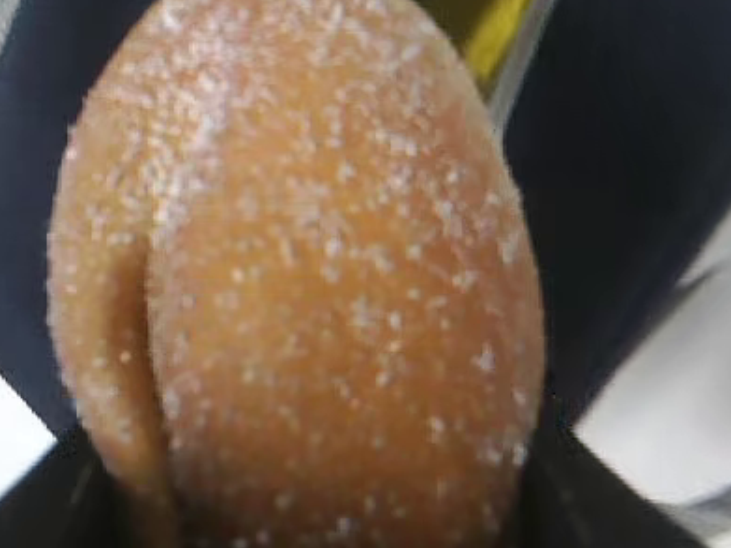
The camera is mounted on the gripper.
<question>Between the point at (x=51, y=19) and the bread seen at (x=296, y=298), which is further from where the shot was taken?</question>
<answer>The point at (x=51, y=19) lies farther out.</answer>
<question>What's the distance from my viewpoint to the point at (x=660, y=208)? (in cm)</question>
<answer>18.1 centimeters or so.</answer>
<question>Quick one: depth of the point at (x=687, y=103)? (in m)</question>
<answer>That's 0.178 meters.</answer>
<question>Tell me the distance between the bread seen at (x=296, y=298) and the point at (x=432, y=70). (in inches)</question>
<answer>1.1 inches</answer>
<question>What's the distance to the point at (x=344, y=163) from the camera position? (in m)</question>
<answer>I'd estimate 0.082 meters.</answer>
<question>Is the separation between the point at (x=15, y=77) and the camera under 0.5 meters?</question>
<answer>Yes</answer>
